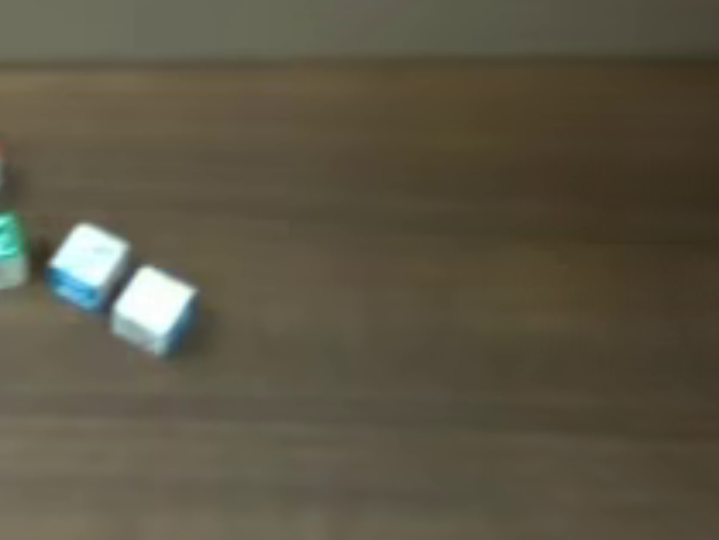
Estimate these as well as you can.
For this image, is the point at (620, 441) less than 130 centimeters away from the camera?
1) No 2) Yes
2
How far away from the viewer does the point at (235, 369) sit?
1) 122.7 centimeters 2) 60.3 centimeters 3) 29.7 centimeters
2
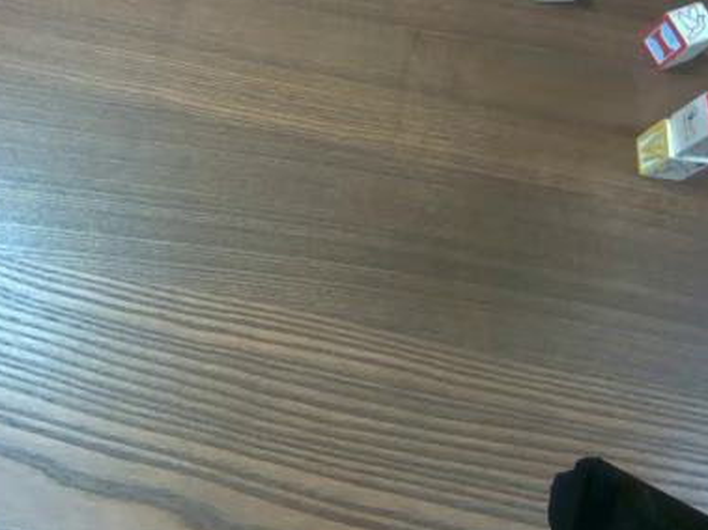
For this image, is the point at (589, 241) less than 70 centimeters away from the camera?
1) No 2) Yes
2
How far away from the viewer does the point at (215, 422) sit?
1) 21.4 centimeters 2) 34.5 centimeters
2
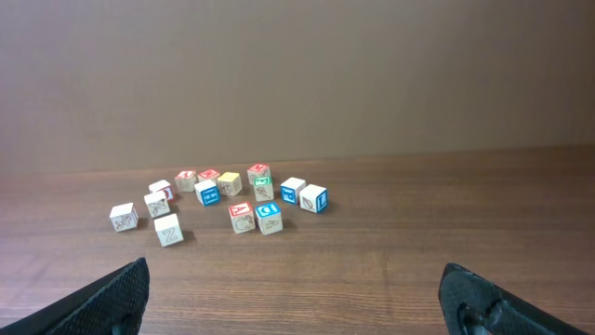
For this image, is the point at (46, 179) less than 40 centimeters away from the camera?
1) No 2) Yes
1
How far away from the viewer does the point at (224, 247) sit?
1) 40.5 centimeters 2) 69.7 centimeters 3) 13.7 centimeters 4) 23.5 centimeters
1
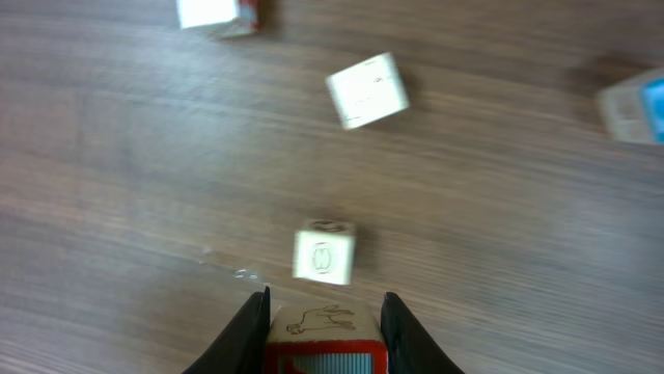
For this image, is the point at (222, 282) less than 60 centimeters away from the camera?
1) Yes 2) No
1
How far away from the viewer does the point at (157, 57) sit?
1) 21.8 centimeters 2) 41.0 centimeters
1
